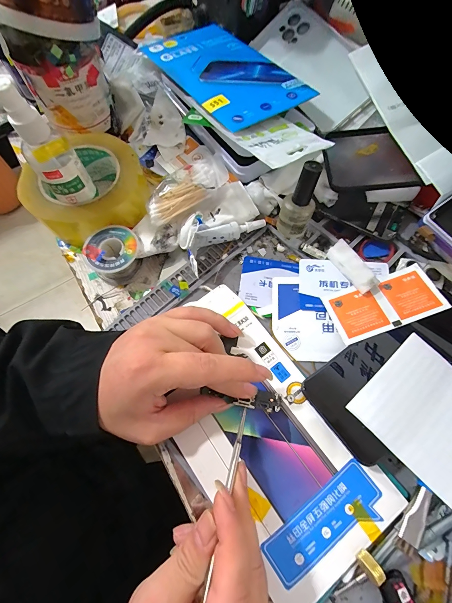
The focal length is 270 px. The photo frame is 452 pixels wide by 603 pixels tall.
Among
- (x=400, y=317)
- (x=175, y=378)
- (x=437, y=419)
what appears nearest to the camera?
(x=175, y=378)

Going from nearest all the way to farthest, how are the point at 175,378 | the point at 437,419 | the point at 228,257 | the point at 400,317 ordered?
the point at 175,378, the point at 437,419, the point at 400,317, the point at 228,257

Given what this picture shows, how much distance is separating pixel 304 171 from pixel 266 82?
5.80 inches

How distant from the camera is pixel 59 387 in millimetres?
189

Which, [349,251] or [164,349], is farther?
[349,251]

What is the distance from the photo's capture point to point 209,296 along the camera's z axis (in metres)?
0.272

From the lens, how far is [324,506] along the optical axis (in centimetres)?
20.4

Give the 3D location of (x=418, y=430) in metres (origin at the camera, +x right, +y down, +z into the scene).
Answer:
(0.139, 0.093, 0.196)

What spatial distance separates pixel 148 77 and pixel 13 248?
1.106 m

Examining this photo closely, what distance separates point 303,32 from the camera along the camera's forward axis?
1.127 feet

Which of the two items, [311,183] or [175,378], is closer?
[175,378]

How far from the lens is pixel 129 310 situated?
272 mm

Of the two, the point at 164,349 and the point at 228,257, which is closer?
the point at 164,349

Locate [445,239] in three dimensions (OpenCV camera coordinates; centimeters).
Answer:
(21.1, -6.0, 26.0)

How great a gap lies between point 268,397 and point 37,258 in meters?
1.257

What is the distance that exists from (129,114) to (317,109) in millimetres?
238

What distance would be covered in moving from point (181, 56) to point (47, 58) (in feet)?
0.511

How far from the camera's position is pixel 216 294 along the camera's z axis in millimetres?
272

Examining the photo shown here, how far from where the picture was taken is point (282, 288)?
0.271m

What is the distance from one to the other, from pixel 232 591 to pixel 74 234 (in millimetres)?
318

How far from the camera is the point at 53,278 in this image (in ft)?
3.657

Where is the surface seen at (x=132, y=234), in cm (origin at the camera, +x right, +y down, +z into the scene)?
(-9.6, -6.8, 27.5)

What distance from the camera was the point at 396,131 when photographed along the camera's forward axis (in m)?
0.282
